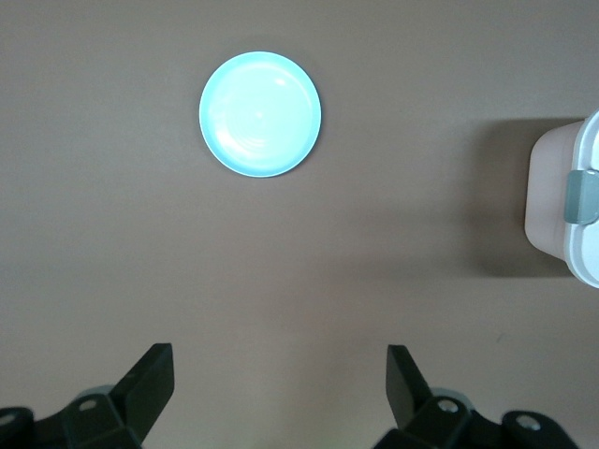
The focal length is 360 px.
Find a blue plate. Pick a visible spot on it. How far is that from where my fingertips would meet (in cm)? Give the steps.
Where the fingertips would meet: at (279, 365), depth ≈ 16.4 cm
Blue plate: at (260, 112), depth ≈ 56.3 cm
Ahead = object depth − fingertip depth = 56.3 − 16.4 = 39.9 cm
Right of the fingertips ≈ -5.5 cm
Down from the fingertips ≈ -24.2 cm
Total distance = √(ahead² + right² + down²) = √(39.9² + (-5.5)² + (-24.2)²) = 47.0 cm
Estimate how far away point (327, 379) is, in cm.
63.4
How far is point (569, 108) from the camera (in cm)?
56.4
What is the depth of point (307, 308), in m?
0.614
